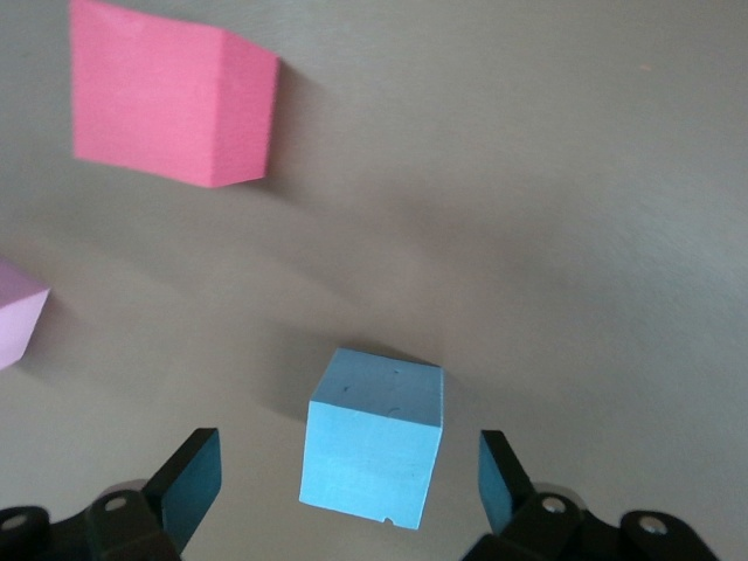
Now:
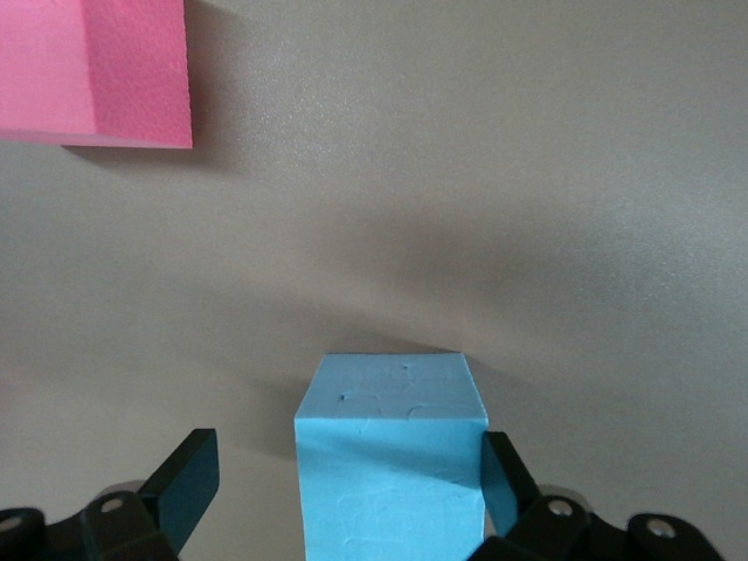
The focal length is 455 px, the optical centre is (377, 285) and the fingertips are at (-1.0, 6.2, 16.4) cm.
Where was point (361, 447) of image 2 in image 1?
[352, 431]
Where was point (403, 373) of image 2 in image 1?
[393, 377]
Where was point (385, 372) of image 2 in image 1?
[380, 373]
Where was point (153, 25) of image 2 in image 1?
[255, 93]
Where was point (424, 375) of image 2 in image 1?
[408, 382]
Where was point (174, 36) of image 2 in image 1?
[266, 95]
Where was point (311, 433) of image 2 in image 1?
[319, 414]
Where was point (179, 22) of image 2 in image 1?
[270, 84]
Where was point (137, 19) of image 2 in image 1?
[246, 93]
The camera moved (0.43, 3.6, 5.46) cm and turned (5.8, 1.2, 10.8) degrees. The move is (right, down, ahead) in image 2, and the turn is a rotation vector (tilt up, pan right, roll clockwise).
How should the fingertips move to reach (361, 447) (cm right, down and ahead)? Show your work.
Match in image 1: (352, 431)
Lens distortion: small
Without the rotation = (352, 431) rotated by (-5.8, -1.2, -10.8) degrees = (375, 487)
Shift in y = 487 − 447 = 40 px
Pixels from centre = 487 − 285 = 202 px
Depth = (focal length × move down − pixels from centre × move ahead) / shift = (455 × 3.6 − 202 × 5.46) / 40 = (1638 − 1102.92) / 40 = 535.08 / 40 = 13.4 cm
Right of the camera = (x − centre x) × depth / focal length = (361 − 377) × 13.4 / 455 = -0.5 cm
Down from the camera = (y − centre y) × depth / focal length = (447 − 285) × 13.4 / 455 = 4.8 cm
Offset = (right, down, depth) − fingertips = (-0.5, 4.8, 13.4) − (-1.0, 6.2, 16.4) = (0.5, -1.4, -3.0) cm
Between the fingers? maybe
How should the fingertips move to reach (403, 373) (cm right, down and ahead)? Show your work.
Match in image 1: (393, 377)
Lens distortion: small
Without the rotation = (393, 377) rotated by (-5.8, -1.2, -10.8) degrees = (406, 422)
Shift in y = 422 − 373 = 49 px
Pixels from centre = 422 − 285 = 137 px
Depth = (focal length × move down − pixels from centre × move ahead) / shift = (455 × 3.6 − 137 × 5.46) / 49 = (1638 − 748.02) / 49 = 889.98 / 49 = 18.2 cm
Right of the camera = (x − centre x) × depth / focal length = (403 − 377) × 18.2 / 455 = 1.0 cm
Down from the camera = (y − centre y) × depth / focal length = (373 − 285) × 18.2 / 455 = 3.5 cm
Offset = (right, down, depth) − fingertips = (1.0, 3.5, 18.2) − (-1.0, 6.2, 16.4) = (2.0, -2.7, 1.8) cm
Between the fingers? no
